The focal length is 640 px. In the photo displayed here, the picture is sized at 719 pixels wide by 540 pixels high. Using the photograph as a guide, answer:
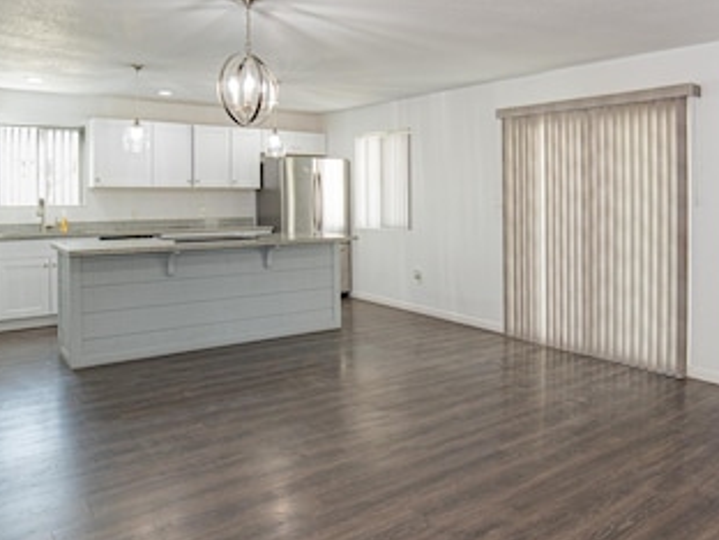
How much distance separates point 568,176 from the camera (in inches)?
213

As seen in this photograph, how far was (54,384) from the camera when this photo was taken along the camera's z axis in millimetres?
5402

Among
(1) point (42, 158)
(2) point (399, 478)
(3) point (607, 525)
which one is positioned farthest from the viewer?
(1) point (42, 158)

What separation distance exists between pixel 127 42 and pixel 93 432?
2679mm

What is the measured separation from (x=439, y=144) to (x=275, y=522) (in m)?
4.86

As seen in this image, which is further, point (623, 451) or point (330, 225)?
point (330, 225)

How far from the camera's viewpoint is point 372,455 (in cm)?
363

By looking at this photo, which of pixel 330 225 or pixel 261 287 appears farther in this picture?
pixel 330 225

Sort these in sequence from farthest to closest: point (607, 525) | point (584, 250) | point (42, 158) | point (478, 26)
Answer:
point (42, 158) > point (584, 250) > point (478, 26) > point (607, 525)

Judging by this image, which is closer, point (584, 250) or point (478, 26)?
point (478, 26)

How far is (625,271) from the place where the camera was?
495cm

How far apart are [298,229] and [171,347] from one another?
109 inches

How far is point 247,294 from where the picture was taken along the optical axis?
6.40m

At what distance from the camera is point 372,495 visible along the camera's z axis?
3180 millimetres

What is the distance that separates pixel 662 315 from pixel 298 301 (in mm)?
3492

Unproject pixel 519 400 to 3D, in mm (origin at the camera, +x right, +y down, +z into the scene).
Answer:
(1102, 871, 4324)

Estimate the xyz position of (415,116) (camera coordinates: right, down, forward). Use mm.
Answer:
(684, -1795, 7362)

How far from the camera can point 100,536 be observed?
3.05 meters

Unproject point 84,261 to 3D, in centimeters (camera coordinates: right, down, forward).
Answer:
(-208, -11, 569)

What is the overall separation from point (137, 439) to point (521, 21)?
3.38 m

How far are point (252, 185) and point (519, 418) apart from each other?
18.8 ft

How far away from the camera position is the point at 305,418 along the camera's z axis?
14.0 feet

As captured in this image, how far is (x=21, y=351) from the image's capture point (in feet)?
21.5
